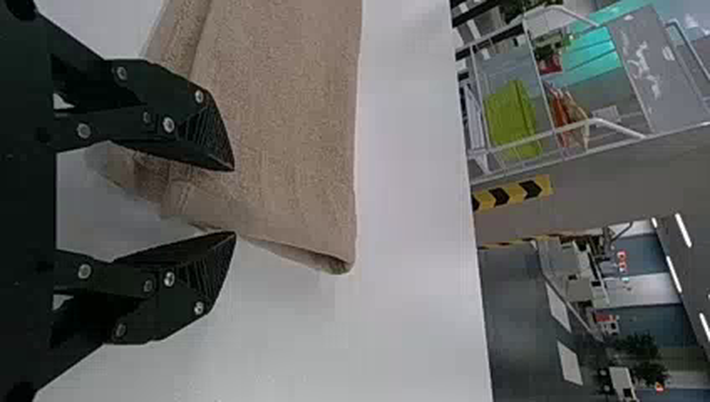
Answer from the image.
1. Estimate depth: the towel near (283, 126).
0.27 m
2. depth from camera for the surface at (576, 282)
7.36 m
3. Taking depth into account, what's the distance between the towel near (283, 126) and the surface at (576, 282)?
8.56 m
